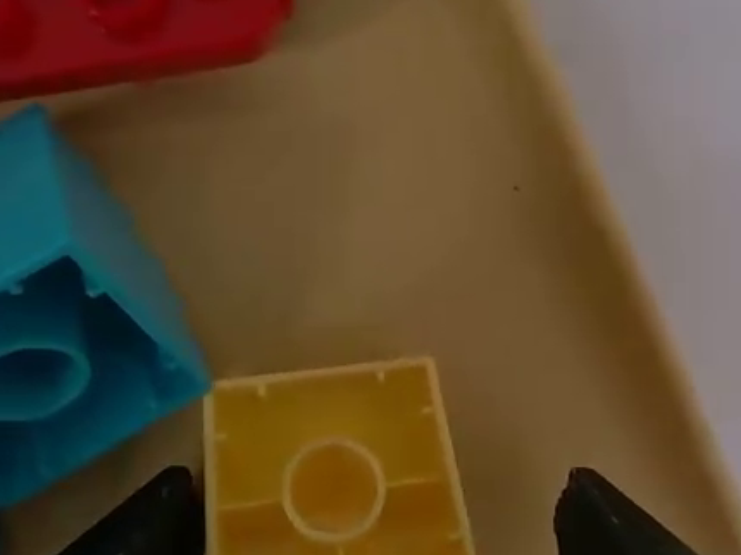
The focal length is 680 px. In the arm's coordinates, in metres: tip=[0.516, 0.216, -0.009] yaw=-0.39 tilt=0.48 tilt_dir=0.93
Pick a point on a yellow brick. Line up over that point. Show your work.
Yellow brick: pixel (336, 483)
Spot straight below the gripper: (376, 505)
Gap right in the image ≈ -0.007 m
Gap up in the image ≈ 0.006 m
Image right, in the arm's axes = (cos(yaw), sin(yaw)) = (cos(-0.39), sin(-0.39)) = (0.925, -0.380)
Image up, in the arm's axes = (-sin(yaw), cos(yaw)) = (0.380, 0.925)
Move = gap right · image right + gap up · image up = -0.007 · (0.925, -0.380) + 0.006 · (0.380, 0.925) = (-0.004, 0.008) m
Target = tip + move = (0.516, 0.216) + (-0.004, 0.008) = (0.512, 0.224) m
Distance to move = √((-0.004)² + 0.008²) = 0.009 m
Lined up to begin with (within 0.02 m)? 0.009 < 0.02, so yes
